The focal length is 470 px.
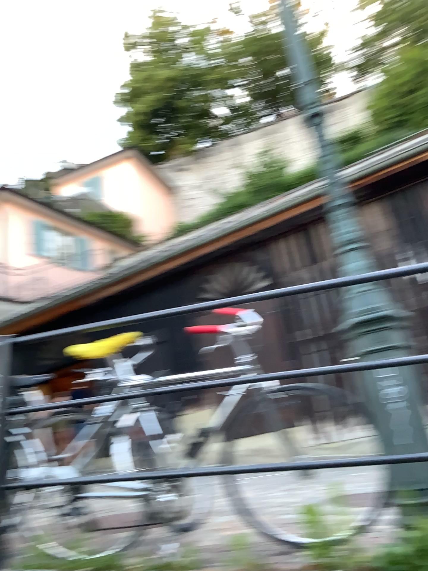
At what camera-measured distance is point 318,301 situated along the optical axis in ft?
6.22

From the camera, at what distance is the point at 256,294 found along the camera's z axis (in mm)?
1853

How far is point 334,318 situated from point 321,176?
71cm

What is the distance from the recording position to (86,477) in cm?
205

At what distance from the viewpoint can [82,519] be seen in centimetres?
288

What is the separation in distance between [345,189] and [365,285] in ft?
1.55

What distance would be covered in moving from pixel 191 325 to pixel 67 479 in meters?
0.96

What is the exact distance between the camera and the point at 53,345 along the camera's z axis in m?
2.08

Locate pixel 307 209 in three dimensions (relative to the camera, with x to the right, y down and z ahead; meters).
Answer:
(0.44, -0.32, 2.20)

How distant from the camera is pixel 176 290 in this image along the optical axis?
209 centimetres

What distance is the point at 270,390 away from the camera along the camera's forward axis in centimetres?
189

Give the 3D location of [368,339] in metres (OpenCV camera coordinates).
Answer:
(0.60, 0.23, 1.85)

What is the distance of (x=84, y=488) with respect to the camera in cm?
211

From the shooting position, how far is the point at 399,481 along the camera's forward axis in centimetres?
171

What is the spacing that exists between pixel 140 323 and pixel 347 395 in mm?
870

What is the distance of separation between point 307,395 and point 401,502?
0.48 meters

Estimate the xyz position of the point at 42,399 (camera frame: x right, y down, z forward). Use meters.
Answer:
(-0.72, 0.50, 2.00)
